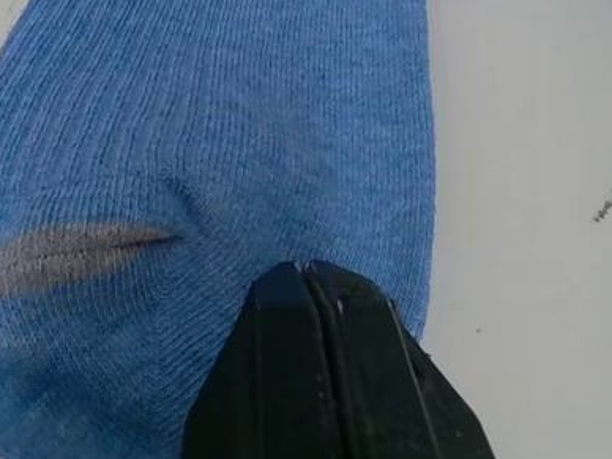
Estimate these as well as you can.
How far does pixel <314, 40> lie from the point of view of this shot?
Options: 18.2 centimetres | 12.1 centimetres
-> 12.1 centimetres
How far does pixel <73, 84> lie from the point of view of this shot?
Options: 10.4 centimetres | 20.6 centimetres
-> 10.4 centimetres
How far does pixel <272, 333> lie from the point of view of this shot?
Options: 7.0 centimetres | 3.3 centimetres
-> 7.0 centimetres
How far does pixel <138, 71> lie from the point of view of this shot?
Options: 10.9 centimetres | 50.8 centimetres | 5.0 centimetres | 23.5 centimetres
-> 10.9 centimetres
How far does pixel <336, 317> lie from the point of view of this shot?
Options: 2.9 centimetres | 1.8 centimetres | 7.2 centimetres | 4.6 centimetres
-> 7.2 centimetres
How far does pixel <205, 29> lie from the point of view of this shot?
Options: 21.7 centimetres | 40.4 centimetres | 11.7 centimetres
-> 11.7 centimetres
